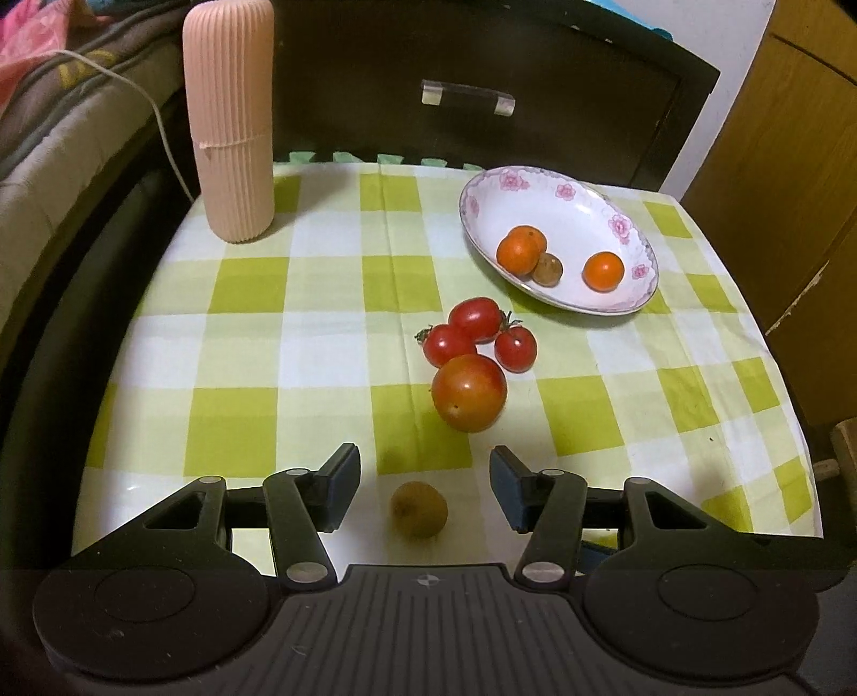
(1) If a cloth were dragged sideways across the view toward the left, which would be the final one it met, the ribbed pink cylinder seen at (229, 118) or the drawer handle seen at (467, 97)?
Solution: the ribbed pink cylinder
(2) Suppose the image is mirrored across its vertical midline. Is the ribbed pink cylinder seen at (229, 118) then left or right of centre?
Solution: right
